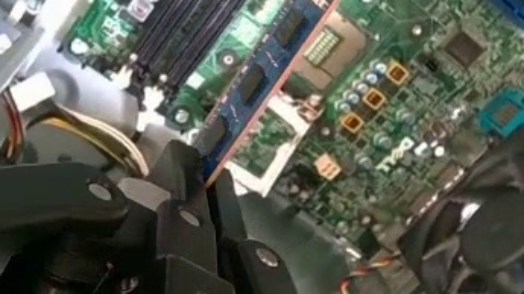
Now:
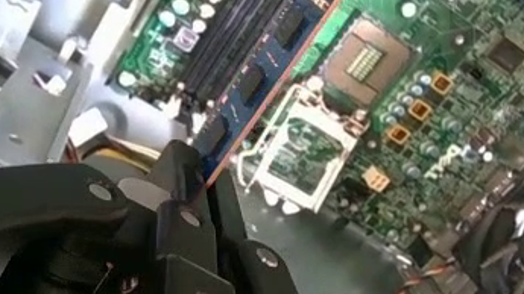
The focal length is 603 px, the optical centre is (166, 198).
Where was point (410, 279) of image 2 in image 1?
[356, 270]
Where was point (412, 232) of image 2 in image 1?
[361, 224]
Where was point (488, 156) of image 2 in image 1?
[440, 151]
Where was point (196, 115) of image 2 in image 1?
[148, 89]
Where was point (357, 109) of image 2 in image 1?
[312, 94]
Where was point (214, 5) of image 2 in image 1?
out of view
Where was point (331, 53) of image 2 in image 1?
hidden
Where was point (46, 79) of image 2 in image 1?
out of view
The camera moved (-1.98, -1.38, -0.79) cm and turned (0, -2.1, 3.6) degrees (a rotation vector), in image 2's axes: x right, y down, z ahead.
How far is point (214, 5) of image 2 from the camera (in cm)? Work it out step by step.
Match in image 1: out of view, so can't triangulate
Depth by eye ~ 32.3 cm
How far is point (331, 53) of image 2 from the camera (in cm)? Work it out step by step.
Match in image 1: hidden, so can't triangulate
Depth by eye ~ 33.7 cm
